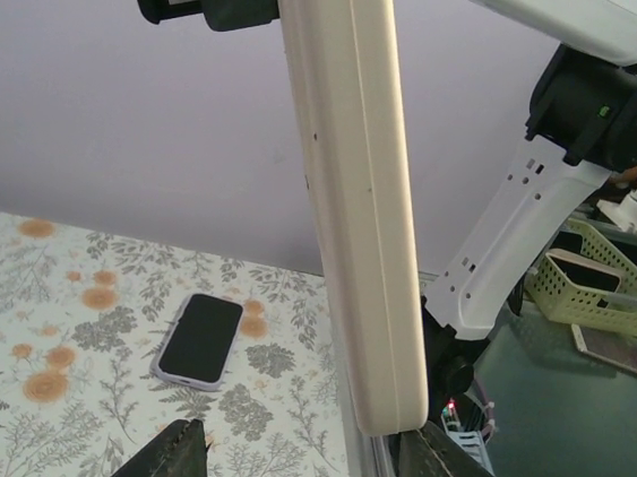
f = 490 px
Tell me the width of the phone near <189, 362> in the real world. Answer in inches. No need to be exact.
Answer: Roughly 3 in
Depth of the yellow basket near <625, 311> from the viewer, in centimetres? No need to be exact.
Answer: Roughly 83 cm
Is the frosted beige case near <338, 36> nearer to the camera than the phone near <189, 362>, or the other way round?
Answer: The frosted beige case
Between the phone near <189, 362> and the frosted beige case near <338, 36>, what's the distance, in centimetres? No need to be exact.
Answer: Roughly 52 cm
